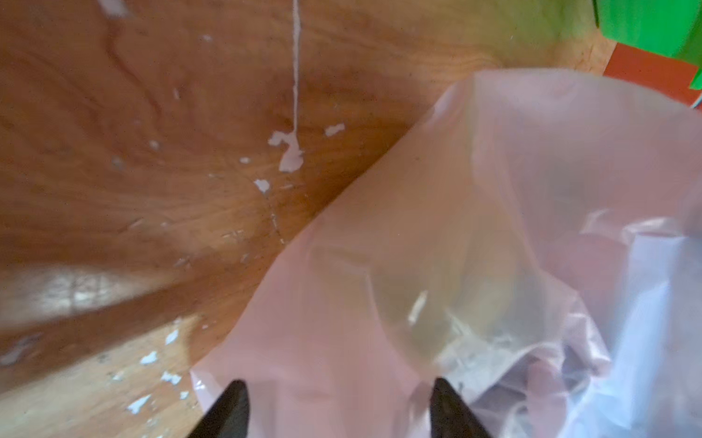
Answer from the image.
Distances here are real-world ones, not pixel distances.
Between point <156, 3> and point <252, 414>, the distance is eleven centimetres.
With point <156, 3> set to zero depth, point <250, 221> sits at four centimetres.
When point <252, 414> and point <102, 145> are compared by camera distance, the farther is point <252, 414>.
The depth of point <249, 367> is ten centimetres.
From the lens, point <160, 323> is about nine centimetres away.
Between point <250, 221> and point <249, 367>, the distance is five centimetres.
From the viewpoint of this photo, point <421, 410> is nine centimetres away.
